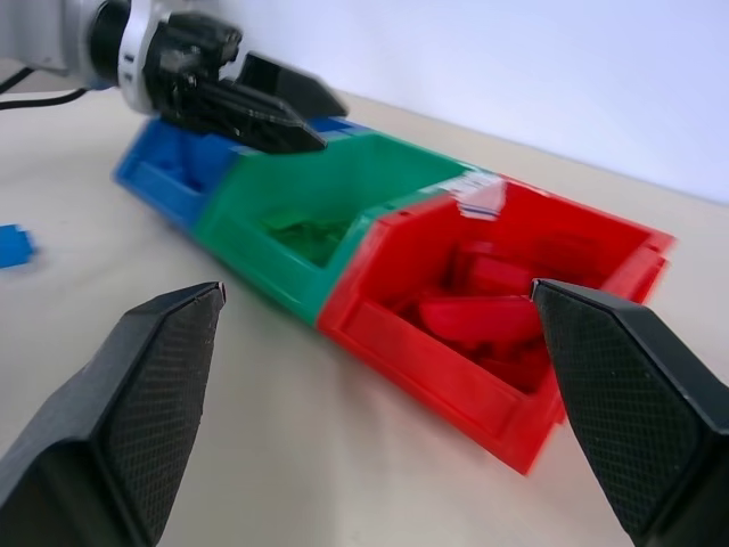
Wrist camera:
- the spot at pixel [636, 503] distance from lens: 6.7 cm.
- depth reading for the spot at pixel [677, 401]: 6.0 cm.
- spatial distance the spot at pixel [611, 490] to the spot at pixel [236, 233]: 24.7 cm.
